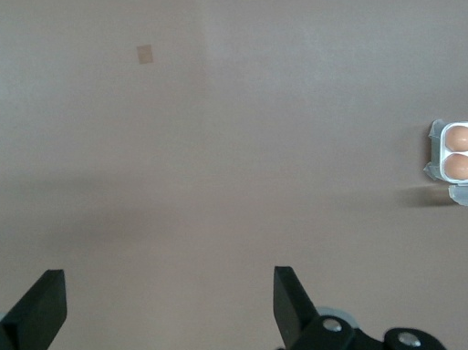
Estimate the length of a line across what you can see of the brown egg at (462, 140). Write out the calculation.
Real size ≈ 3.9 cm
Edges: (462, 126), (462, 150)
Size in the image = 150 - 126 = 24 px
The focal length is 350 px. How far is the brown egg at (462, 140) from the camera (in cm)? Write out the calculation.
Depth = focal length * real size / size in the image = 350 * 3.9 / 24 = 56.9 cm
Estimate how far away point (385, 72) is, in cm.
58.4
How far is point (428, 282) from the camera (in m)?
0.62
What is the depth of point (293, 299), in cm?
12.1
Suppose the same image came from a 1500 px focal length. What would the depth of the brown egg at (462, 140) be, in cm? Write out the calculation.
Depth = focal length * real size / size in the image = 1500 * 3.9 / 24 = 243.8 cm
